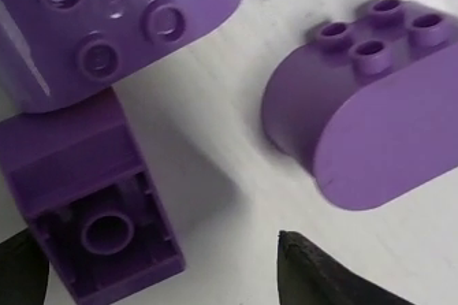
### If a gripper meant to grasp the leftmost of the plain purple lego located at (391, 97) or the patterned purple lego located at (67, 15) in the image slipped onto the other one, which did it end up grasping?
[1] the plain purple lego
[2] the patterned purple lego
[1]

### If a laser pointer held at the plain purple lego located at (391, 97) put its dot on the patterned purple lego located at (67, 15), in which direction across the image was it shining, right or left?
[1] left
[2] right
[1]

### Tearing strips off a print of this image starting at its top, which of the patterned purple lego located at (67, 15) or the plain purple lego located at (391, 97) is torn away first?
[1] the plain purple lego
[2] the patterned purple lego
[2]

